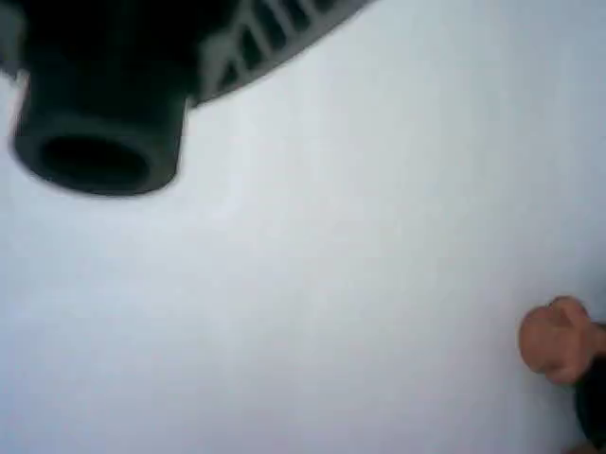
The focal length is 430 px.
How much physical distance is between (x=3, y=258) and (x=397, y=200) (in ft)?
0.72

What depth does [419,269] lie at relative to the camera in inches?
9.34

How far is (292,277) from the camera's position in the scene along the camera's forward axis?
236mm

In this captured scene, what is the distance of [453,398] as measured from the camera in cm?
24.3

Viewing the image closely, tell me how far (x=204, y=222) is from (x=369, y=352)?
0.385 feet

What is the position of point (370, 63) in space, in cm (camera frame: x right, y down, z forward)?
(3.1, -8.8, 22.9)

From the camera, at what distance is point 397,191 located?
9.20 inches

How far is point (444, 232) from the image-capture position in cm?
23.6

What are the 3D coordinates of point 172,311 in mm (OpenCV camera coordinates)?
(-78, 47, 237)

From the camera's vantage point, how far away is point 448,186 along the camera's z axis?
0.768ft

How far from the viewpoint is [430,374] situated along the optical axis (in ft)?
0.79

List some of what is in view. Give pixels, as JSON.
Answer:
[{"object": "sleeve", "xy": [95, 132]}]

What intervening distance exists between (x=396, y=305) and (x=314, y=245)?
5.7 centimetres

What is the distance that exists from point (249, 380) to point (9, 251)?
149mm

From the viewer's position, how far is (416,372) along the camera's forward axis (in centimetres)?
24.2
